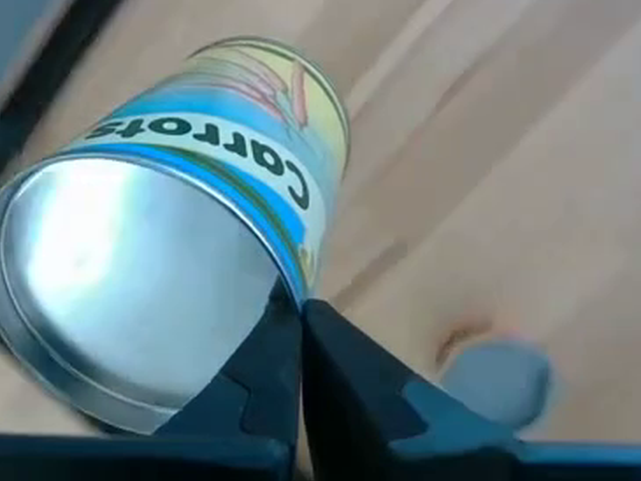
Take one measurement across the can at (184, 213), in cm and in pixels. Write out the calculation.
Physical size ≈ 11.3 cm
Edge pixels: (21, 360), (329, 85)
Size in pixels = sqrt((329 - 21)^2 + (360 - 85)^2) = 413 px
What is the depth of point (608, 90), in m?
0.316
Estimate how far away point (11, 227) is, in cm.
12.1
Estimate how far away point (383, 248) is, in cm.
35.7
